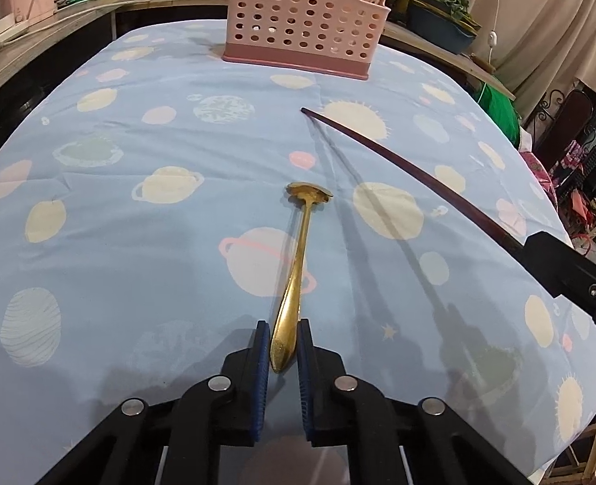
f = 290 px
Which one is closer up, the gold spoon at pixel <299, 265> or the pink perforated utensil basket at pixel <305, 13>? the gold spoon
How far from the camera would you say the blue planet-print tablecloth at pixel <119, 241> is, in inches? 5.4 inches
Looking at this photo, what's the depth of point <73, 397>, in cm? 8.7 centimetres
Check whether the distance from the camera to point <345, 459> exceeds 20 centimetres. nope
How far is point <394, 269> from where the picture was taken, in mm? 163 millimetres
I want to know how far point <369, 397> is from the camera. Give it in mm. 70 millimetres
